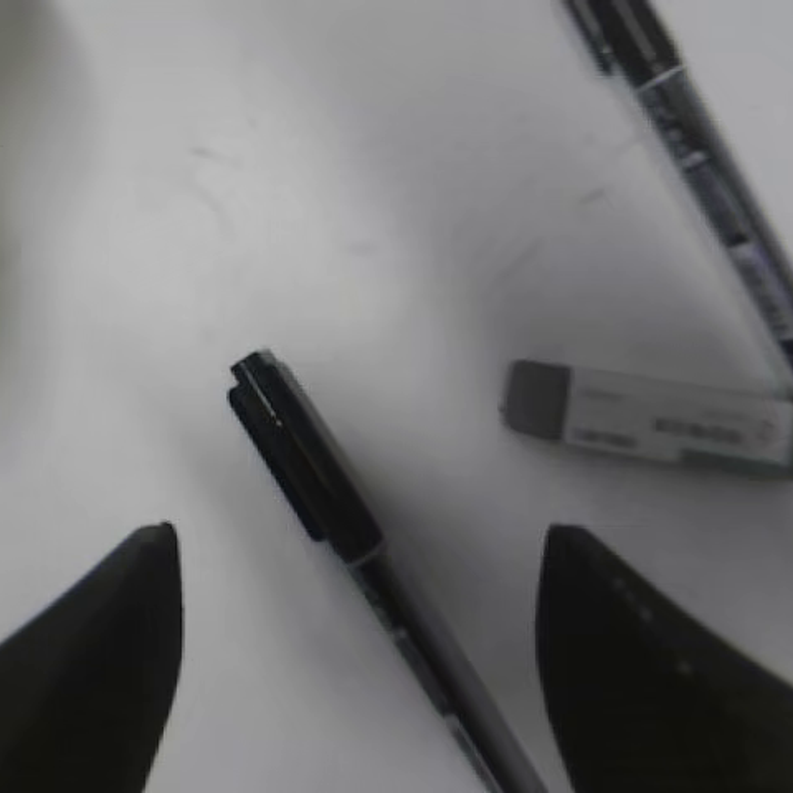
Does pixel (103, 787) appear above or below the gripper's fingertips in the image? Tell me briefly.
Pixel (103, 787) appears below the gripper's fingertips in the image.
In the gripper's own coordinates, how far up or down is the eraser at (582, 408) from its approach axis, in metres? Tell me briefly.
0.010 m up relative to the gripper axis.
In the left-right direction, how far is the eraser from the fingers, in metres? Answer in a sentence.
It's 0.046 m to the right.
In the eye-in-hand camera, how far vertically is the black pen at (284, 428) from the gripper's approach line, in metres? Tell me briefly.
A correction of 0.003 m up.
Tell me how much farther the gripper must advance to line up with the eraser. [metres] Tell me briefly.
Looks like 0.050 m.
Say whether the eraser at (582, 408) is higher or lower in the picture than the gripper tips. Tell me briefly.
In the picture, the eraser at (582, 408) appears higher than the gripper tips.
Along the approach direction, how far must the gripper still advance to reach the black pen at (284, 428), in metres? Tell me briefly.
About 0.055 m.
